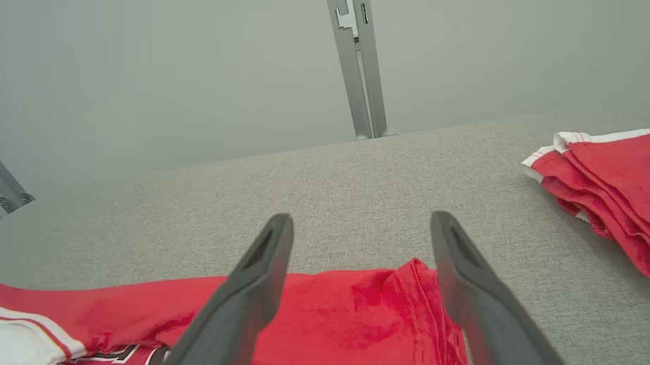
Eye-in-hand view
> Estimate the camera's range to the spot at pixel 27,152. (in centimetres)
The depth is 94.1 cm.
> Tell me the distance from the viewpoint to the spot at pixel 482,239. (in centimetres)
The depth is 27.1 cm.
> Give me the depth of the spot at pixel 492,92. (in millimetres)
Looks like 704 mm.
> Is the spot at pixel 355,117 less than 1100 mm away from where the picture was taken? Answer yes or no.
Yes.
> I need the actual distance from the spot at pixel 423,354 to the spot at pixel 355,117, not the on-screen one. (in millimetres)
Roughly 633 mm.
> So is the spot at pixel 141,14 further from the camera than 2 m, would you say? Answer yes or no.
No.
